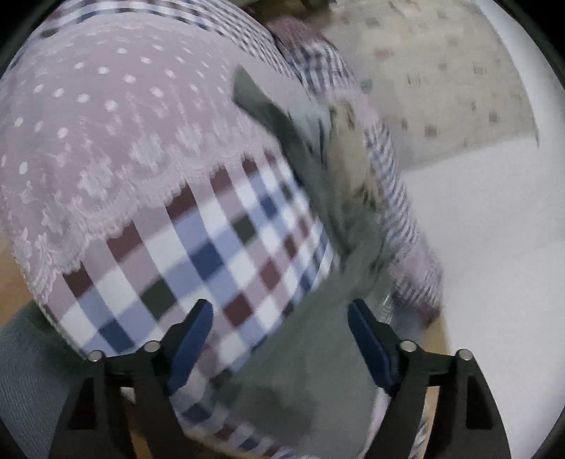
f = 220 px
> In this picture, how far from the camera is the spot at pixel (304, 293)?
approximately 248 millimetres
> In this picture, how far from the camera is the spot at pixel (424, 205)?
approximately 1245 millimetres
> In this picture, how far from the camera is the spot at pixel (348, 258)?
approximately 407 millimetres
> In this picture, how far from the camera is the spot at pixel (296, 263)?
approximately 245 millimetres
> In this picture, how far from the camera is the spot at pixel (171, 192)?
approximately 137 millimetres
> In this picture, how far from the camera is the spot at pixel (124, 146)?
approximately 108 millimetres
